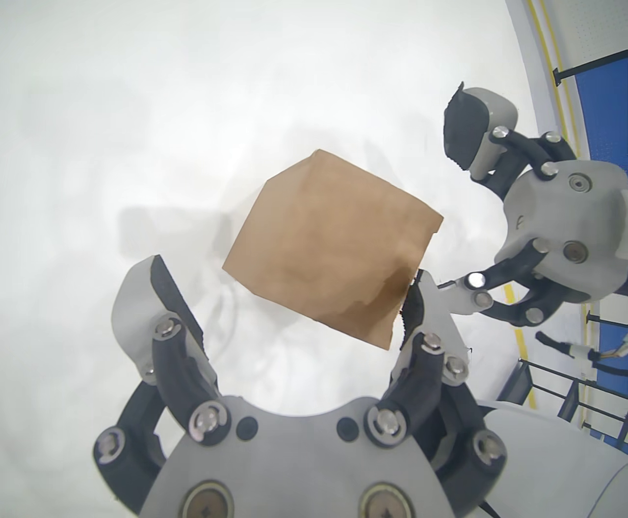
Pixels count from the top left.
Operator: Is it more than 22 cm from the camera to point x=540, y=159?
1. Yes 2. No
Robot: 2
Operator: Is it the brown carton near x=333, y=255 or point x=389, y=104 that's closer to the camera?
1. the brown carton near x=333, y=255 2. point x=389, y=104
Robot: 1
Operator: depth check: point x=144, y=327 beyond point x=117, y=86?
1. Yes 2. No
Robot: 2
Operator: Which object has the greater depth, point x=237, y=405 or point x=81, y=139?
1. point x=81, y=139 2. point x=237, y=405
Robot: 1
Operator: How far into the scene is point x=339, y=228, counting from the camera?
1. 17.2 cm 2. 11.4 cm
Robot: 2
